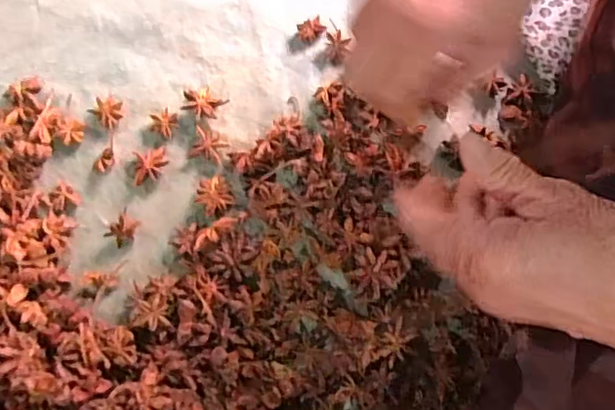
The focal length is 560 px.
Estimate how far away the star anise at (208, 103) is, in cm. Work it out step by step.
Opposite edges: (183, 91), (218, 109)
True size ≈ 2.9 cm
Size in pixels = sqrt((218 - 183)^2 + (109 - 91)^2) = 39 px
Distance = focal length * true size / size in pixels = 560 * 2.9 / 39 = 41.6 cm
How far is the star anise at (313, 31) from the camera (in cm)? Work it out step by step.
Opposite edges: (298, 39), (323, 23)
True size ≈ 2.3 cm
Size in pixels = sqrt((323 - 298)^2 + (39 - 23)^2) = 30 px
Distance = focal length * true size / size in pixels = 560 * 2.3 / 30 = 42.9 cm
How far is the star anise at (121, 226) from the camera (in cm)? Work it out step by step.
Opposite edges: (138, 221), (116, 244)
True size ≈ 2.3 cm
Size in pixels = sqrt((138 - 116)^2 + (244 - 221)^2) = 32 px
Distance = focal length * true size / size in pixels = 560 * 2.3 / 32 = 40.2 cm
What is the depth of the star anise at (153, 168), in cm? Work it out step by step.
Opposite edges: (164, 147), (135, 184)
True size ≈ 3.5 cm
Size in pixels = sqrt((164 - 135)^2 + (184 - 147)^2) = 47 px
Distance = focal length * true size / size in pixels = 560 * 3.5 / 47 = 41.7 cm
